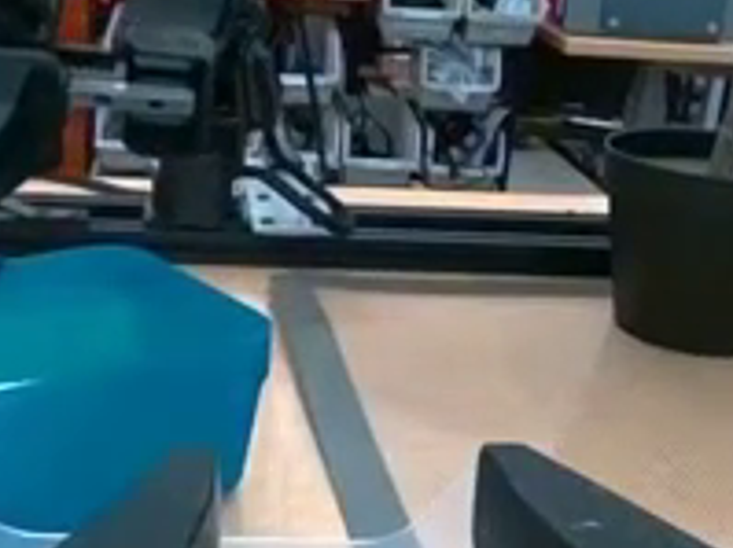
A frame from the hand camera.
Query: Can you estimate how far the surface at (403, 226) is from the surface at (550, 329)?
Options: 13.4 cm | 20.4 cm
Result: 13.4 cm
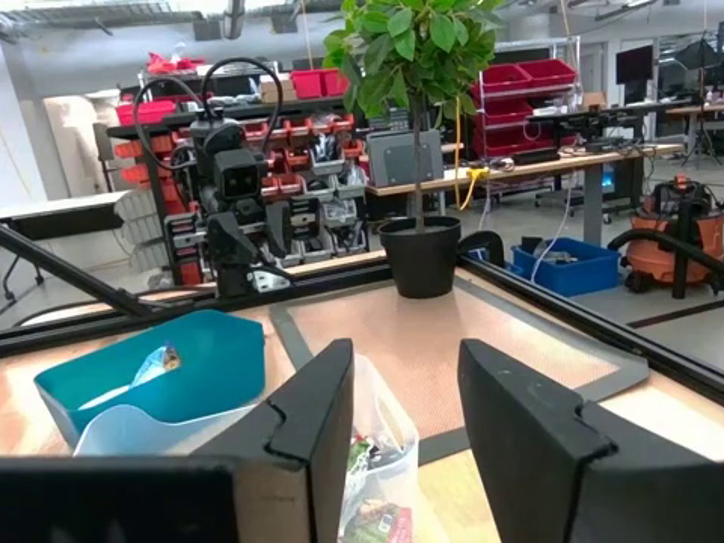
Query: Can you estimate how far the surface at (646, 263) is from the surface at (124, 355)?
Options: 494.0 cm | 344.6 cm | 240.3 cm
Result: 240.3 cm
